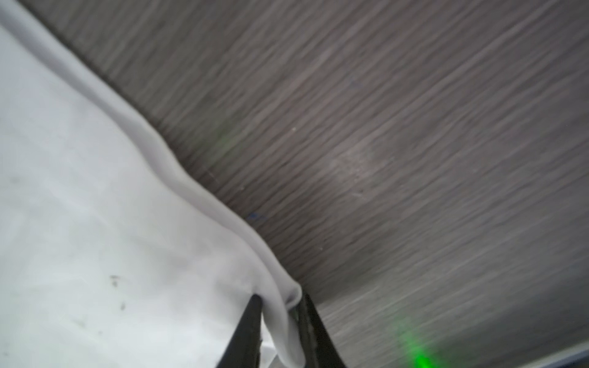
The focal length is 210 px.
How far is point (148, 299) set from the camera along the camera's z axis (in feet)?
0.296

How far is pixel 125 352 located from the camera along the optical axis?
0.336 ft

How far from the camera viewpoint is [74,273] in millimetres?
82

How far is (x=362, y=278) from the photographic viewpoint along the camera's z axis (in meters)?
0.087

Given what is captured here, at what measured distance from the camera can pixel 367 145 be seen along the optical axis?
2.61 inches

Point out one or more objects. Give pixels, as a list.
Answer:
- white hem (191,191)

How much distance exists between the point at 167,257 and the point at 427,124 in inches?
4.05

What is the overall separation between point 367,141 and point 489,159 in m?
0.041

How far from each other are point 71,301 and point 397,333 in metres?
0.149

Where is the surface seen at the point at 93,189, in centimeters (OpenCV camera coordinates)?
(-6.4, 0.1, 6.8)

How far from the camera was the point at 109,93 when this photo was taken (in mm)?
60

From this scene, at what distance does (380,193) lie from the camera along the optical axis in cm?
7.2

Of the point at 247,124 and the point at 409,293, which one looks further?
the point at 409,293

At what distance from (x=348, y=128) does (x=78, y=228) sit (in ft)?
0.327

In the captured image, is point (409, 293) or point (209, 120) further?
point (409, 293)

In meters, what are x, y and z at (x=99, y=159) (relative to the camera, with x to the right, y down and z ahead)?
(-0.060, -0.008, 0.065)

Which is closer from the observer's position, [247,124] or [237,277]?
[247,124]

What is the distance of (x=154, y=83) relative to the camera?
6.0 centimetres
